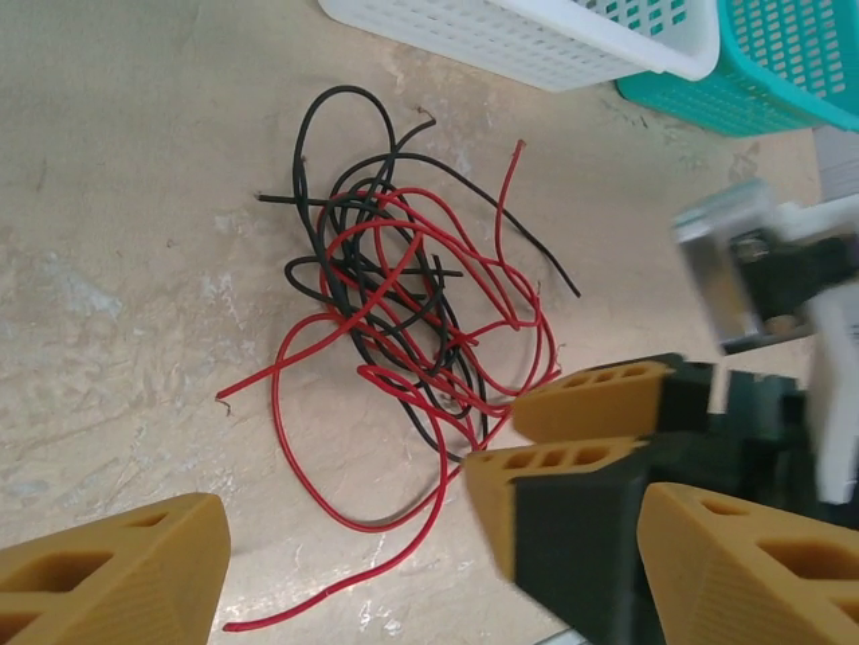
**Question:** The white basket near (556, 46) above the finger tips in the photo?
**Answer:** yes

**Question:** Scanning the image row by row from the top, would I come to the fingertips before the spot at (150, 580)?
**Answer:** yes

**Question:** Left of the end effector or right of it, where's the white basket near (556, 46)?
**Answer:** right

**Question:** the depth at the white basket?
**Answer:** around 296 millimeters

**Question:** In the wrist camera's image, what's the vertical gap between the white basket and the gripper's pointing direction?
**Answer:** up 82 millimeters

